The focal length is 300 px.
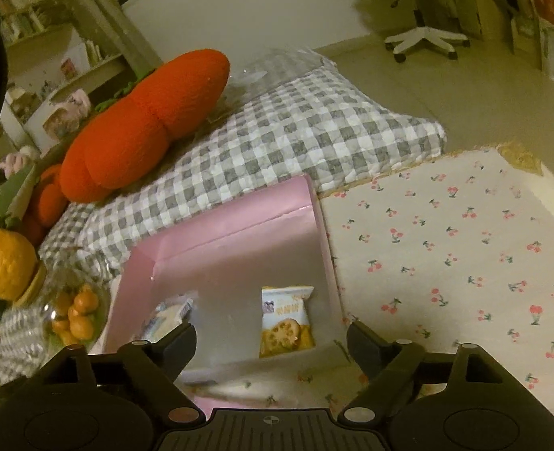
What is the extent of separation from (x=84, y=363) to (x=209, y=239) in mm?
310

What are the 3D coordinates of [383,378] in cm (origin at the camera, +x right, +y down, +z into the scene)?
(2.9, 4.0, 6.8)

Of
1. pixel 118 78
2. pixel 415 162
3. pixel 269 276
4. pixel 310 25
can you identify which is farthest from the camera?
pixel 310 25

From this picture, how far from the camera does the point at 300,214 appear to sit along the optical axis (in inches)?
13.45

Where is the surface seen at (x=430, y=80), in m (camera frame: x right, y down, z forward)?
(0.725, -0.708, 1.175)

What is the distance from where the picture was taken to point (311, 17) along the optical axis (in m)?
1.660

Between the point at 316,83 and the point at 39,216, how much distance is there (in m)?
0.684

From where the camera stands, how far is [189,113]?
389 mm

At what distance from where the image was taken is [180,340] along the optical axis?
0.110m

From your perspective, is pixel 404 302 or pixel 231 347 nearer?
pixel 404 302

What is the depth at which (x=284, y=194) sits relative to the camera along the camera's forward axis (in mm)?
336

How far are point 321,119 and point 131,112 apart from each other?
257 mm

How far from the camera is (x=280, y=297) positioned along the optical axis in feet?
0.829

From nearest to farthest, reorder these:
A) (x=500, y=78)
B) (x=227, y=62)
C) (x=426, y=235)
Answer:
(x=426, y=235), (x=227, y=62), (x=500, y=78)

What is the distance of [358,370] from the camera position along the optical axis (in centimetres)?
19.8

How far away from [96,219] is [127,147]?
15.5 cm

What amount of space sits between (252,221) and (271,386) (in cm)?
19.7

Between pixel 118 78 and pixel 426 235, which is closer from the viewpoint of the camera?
pixel 426 235

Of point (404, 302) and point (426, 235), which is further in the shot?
point (426, 235)

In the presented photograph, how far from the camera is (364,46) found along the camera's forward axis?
5.844 feet

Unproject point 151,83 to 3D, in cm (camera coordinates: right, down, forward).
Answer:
(-18.4, -21.6, 38.4)

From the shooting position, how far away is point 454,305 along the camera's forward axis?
0.659ft

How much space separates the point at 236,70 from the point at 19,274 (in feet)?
2.097
